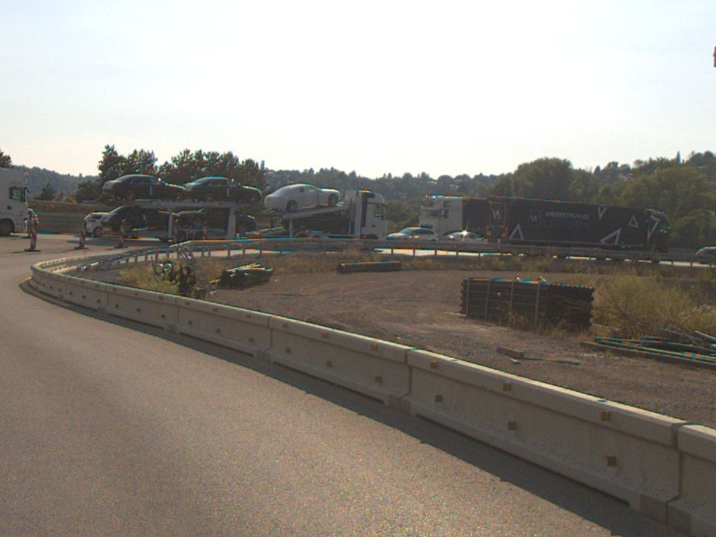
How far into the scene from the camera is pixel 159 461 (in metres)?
7.92

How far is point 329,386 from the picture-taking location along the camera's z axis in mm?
11927

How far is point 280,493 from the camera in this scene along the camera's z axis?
7.11 m

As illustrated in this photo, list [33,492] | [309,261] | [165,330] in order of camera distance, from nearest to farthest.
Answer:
[33,492], [165,330], [309,261]

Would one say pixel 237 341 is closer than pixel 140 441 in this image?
No

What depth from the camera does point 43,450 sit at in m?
8.20

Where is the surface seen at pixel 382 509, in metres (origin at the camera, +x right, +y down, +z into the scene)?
(0.13, 1.28, 6.89)

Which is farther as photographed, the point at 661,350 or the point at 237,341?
the point at 661,350

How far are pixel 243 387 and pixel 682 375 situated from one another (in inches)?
405

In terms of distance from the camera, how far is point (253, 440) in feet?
28.9

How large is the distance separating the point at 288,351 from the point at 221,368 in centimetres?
77

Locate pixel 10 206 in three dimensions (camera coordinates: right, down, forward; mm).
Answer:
(-19813, -3367, 67781)

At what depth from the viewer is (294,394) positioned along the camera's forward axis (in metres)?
11.3

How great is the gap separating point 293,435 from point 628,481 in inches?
112

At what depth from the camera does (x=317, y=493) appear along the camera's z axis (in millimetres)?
6999

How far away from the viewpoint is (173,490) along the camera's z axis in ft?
23.0

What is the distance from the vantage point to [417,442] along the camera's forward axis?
886cm

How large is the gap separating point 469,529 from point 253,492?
148cm

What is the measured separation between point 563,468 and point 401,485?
110cm

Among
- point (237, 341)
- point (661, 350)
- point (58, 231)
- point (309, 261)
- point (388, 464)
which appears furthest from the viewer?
point (58, 231)

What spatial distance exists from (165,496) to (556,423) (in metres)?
2.64

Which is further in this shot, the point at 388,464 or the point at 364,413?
the point at 364,413

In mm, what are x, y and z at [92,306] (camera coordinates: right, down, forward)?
(-4985, 700, 22463)
